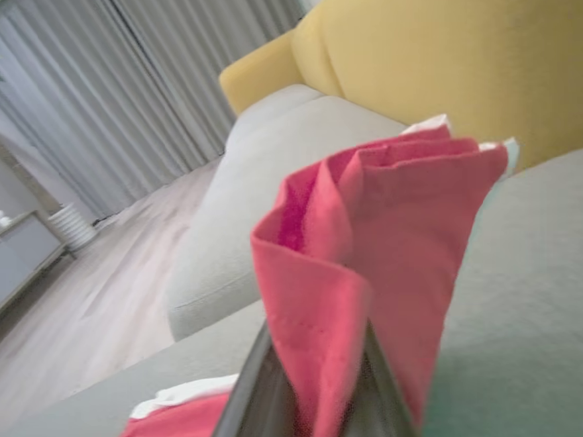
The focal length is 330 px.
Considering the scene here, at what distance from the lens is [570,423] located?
5.07 inches

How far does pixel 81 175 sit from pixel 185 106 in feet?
4.34

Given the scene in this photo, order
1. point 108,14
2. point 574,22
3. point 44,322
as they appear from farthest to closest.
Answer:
point 108,14
point 44,322
point 574,22

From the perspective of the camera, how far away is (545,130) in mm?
395

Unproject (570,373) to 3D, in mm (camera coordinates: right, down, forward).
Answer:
(139, 77, 145)

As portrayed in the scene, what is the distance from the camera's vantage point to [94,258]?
2.50 meters

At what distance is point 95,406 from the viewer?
0.33m

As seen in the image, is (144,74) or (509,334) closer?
(509,334)

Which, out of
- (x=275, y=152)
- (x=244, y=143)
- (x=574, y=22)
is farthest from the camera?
(x=244, y=143)

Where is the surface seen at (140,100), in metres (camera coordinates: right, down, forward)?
(-1.458, -1.139, 3.331)

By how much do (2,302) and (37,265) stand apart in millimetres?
396

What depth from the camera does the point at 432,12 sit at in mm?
468

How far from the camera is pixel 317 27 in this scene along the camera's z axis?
1.35 m

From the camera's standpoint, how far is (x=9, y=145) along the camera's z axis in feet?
10.31

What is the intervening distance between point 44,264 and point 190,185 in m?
1.24

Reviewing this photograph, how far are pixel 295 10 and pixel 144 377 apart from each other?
3460 mm

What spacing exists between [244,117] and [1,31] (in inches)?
104.18

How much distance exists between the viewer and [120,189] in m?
3.64

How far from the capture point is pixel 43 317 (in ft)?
6.29

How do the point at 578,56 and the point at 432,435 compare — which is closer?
the point at 432,435

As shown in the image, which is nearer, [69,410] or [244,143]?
[69,410]

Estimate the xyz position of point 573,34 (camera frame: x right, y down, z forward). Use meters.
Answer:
(0.310, -0.204, 0.342)

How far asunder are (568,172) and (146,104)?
364.1cm
